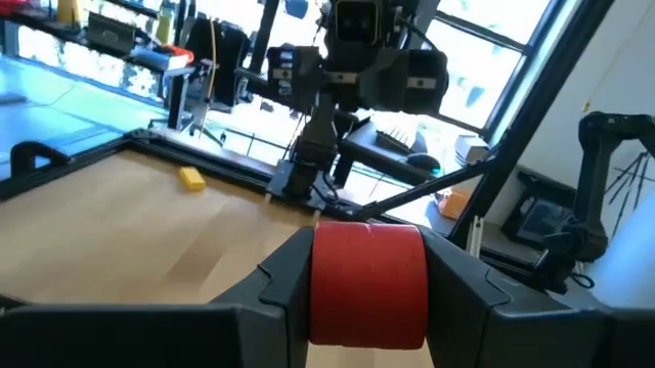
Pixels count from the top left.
From where the camera sits, is the yellow block located at <189, 175> closer or farther than the red half-disc block located at <369, 267>?
(a) closer
(b) farther

b

From the camera's view, does the yellow block located at <189, 175> sit to the right or to the left of the red half-disc block located at <369, 267>?
(a) left
(b) right

a

With respect to the picture, does the red half-disc block located at <369, 267> head down or up to reach the yellow block located at <189, 175>?
(a) down
(b) up

b

